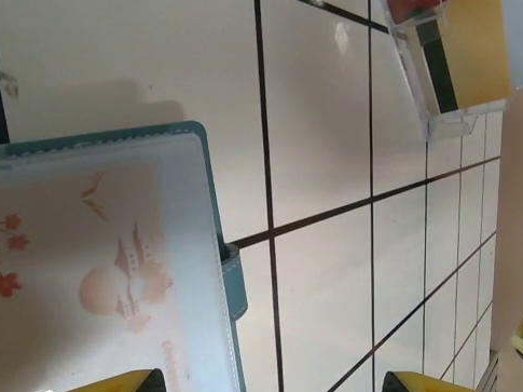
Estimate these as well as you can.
Is a leftward sweep from the image centre the one that risks meeting the card near (66, 286)?
=> yes
Seen from the wrist camera, if the arm fetches the card near (66, 286) and brings it back to the gripper's starting point, is the trip back a move to the left?
=> no
